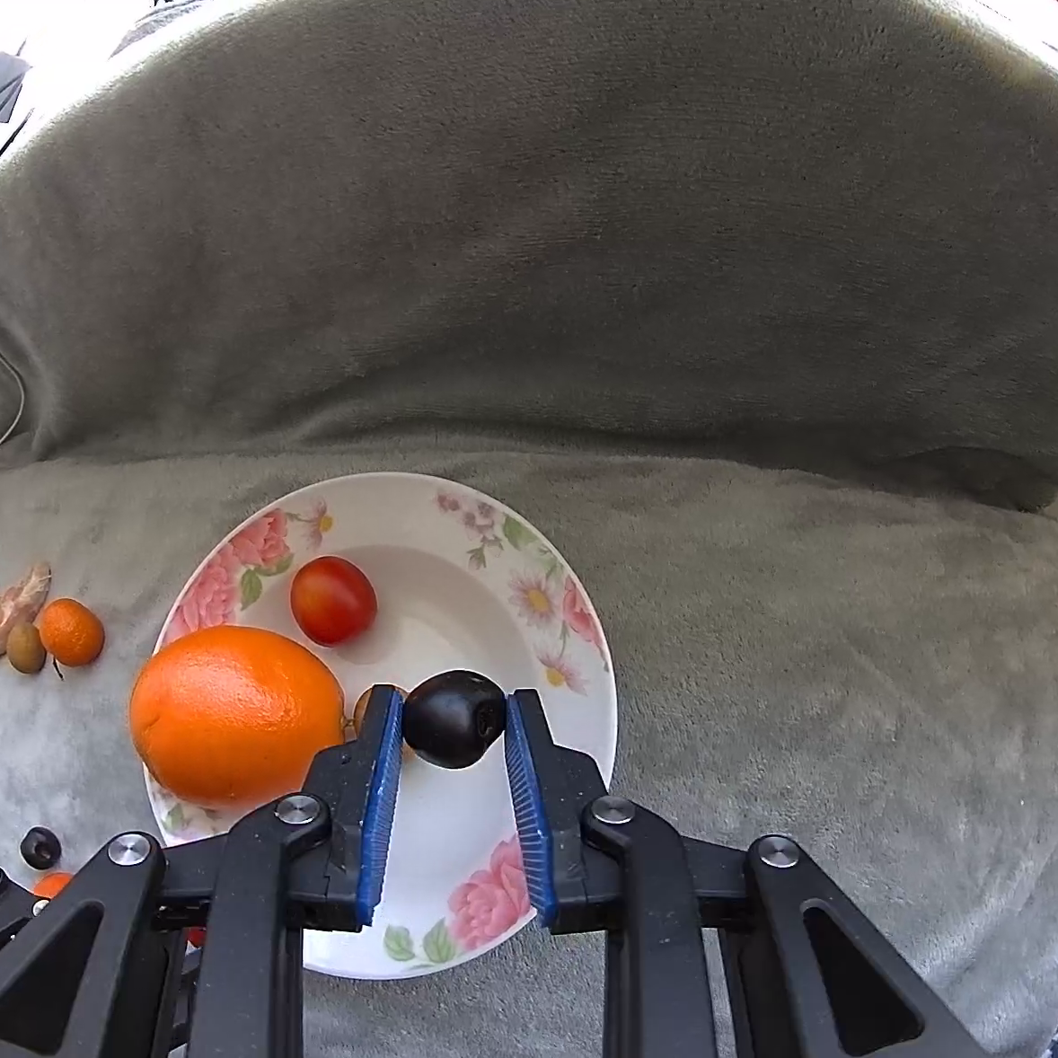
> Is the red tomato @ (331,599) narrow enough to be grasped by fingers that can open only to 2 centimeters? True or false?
False
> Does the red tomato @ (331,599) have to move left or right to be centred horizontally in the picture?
Right
